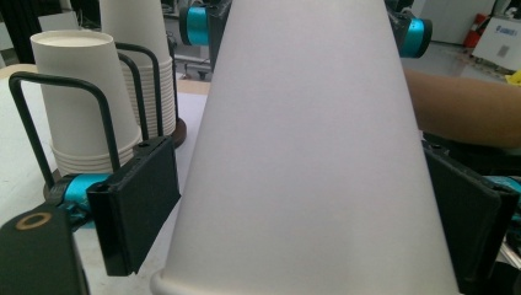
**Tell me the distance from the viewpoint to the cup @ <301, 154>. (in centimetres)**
Approximately 5.7 centimeters.

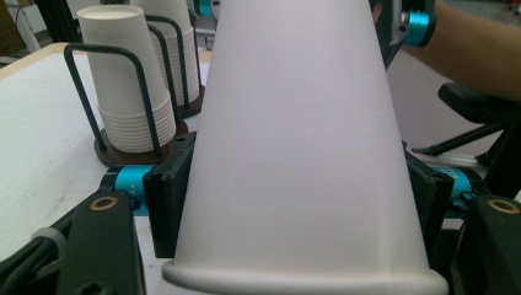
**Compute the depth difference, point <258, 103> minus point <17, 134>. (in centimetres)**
Approximately -25.0 centimeters.

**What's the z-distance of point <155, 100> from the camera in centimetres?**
Approximately 27.6 centimeters.

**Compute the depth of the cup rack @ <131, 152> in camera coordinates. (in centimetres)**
Approximately 29.6 centimeters.

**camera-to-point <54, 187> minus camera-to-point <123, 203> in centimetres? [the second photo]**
Approximately 19.6 centimeters.

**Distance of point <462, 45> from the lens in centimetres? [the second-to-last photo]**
Approximately 445.0 centimeters.

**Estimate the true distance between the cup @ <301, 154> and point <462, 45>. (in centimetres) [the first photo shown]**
Approximately 581.1 centimeters.

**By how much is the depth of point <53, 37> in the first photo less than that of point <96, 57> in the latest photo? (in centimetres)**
3.6 centimeters.

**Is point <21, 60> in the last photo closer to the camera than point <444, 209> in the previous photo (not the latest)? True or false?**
False.

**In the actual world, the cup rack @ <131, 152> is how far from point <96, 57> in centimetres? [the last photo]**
Approximately 10.5 centimeters.

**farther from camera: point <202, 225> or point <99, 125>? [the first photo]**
Point <99, 125>.

